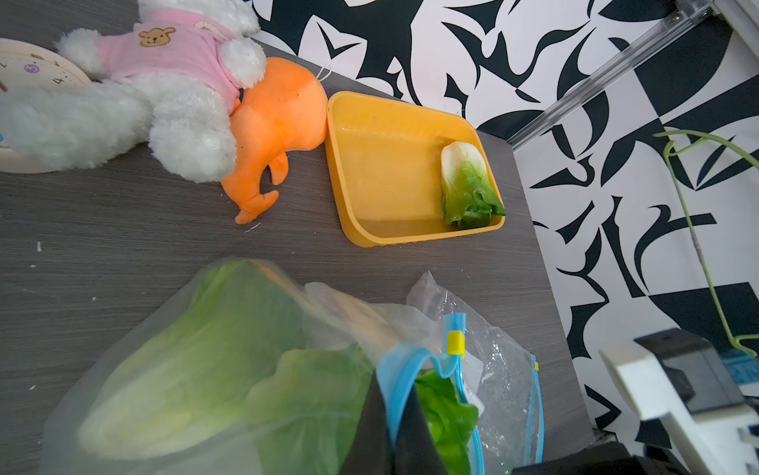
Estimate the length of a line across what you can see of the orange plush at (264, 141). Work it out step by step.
True span ~ 19.0 cm
Edges: (227, 194), (313, 75)
Span in pixels = sqrt((313 - 227)**2 + (194 - 75)**2) = 147 px
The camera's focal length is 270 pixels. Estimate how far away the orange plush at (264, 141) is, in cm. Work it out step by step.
Distance = focal length * true span / span in pixels = 270 * 19.0 / 147 = 34.9 cm
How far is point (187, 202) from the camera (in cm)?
33.0
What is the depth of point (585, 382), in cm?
63.0
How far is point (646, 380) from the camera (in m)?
0.142
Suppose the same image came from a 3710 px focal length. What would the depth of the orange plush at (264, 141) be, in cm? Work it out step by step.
Distance = focal length * true span / span in pixels = 3710 * 19.0 / 147 = 479.5 cm
